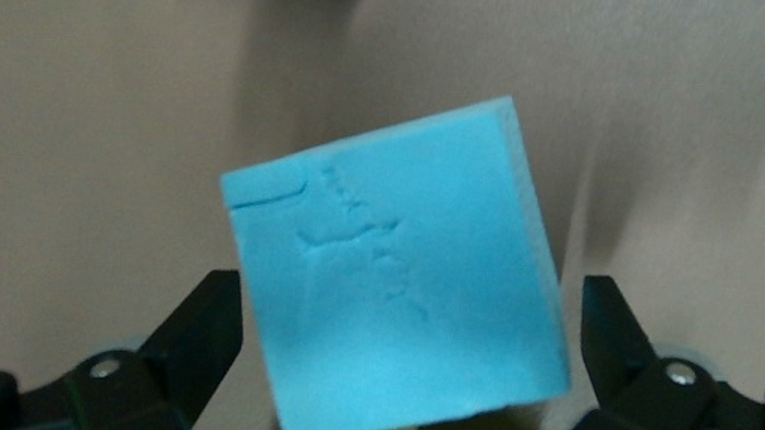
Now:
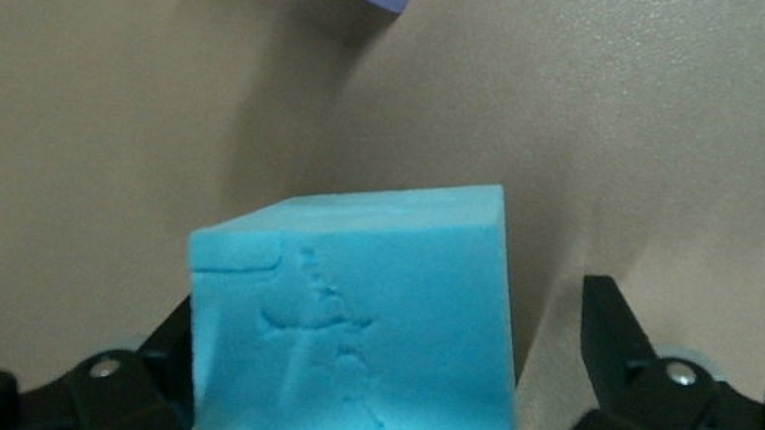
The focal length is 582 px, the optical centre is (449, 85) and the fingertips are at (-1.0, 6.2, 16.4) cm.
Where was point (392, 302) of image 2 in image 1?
[414, 200]
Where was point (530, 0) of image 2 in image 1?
out of view
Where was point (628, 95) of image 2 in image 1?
out of view
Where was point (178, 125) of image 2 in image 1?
[199, 101]
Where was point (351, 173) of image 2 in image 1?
[367, 111]
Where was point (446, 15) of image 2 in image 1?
out of view
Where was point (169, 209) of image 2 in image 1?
[195, 195]
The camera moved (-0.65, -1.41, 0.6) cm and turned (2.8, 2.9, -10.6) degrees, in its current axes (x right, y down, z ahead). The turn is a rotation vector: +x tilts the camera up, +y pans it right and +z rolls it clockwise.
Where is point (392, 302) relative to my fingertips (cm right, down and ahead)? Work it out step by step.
In image 1: (414, 200)
Lens distortion: small
Corrected for the turn = (414, 200) rotated by (-2.8, -2.9, 10.6) degrees = (360, 219)
Shift in y = 219 − 302 = -83 px
Pixels from centre = 219 − 85 = 134 px
Depth = (focal length × move down − pixels from centre × move ahead) ÷ shift = (582 × (-1.41) − 134 × 0.6) ÷ (-83) = (-820.62 − 80.4) ÷ (-83) = -901.02 ÷ (-83) = 10.9 cm
Right of the camera = (x − centre x) × depth ÷ focal length = (392 − 449) × 10.9 ÷ 582 = -1.1 cm
Down from the camera = (y − centre y) × depth ÷ focal length = (302 − 85) × 10.9 ÷ 582 = 4.1 cm
Offset = (right, down, depth) − fingertips = (-1.1, 4.1, 10.9) − (-1.0, 6.2, 16.4) = (-0.1, -2.1, -5.5) cm
Between the fingers? no
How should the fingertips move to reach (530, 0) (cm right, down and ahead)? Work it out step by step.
In image 1: out of view, so can't triangulate
Depth ≈ 16.6 cm
Right of the camera = (x − centre x) × depth ÷ focal length = (530 − 449) × 16.6 ÷ 582 = 2.3 cm
Down from the camera = (y − centre y) × depth ÷ focal length = (0 − 85) × 16.6 ÷ 582 = -2.4 cm
Offset = (right, down, depth) − fingertips = (2.3, -2.4, 16.6) − (-1.0, 6.2, 16.4) = (3.3, -8.6, 0.2) cm
Between the fingers? no
